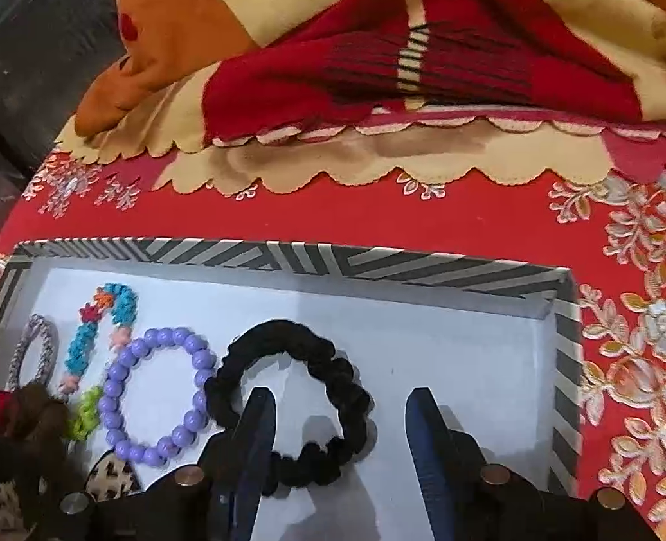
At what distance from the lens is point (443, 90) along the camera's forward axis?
0.204 m

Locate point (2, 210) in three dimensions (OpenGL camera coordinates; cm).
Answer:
(-121.7, 25.1, -107.5)

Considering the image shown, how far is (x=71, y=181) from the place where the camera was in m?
0.320

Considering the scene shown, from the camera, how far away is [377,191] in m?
0.197

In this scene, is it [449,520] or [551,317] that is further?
[551,317]

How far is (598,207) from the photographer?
0.520 feet

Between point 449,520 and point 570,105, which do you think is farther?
point 570,105

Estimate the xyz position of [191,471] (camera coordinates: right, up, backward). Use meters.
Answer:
(-0.030, -0.042, -0.072)

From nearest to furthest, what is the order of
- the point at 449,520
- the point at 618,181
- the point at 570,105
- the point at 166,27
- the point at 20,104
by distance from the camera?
the point at 449,520 < the point at 618,181 < the point at 570,105 < the point at 166,27 < the point at 20,104

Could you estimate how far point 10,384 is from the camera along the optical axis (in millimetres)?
199

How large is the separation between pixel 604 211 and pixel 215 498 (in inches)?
7.60

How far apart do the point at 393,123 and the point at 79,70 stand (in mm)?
705

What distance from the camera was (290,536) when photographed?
122 mm

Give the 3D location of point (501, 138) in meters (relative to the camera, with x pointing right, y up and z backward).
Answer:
(0.089, 0.072, -0.190)

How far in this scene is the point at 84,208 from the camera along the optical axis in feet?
0.933

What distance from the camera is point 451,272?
13.1 cm

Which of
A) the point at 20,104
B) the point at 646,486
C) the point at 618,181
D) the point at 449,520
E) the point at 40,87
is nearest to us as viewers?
the point at 449,520

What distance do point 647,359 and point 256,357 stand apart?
16.1 cm

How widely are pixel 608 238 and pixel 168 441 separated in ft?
0.709

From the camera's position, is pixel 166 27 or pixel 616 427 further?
pixel 166 27

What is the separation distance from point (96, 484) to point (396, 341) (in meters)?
0.156

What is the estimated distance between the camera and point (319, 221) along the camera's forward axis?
0.648ft

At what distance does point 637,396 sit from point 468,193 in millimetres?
120
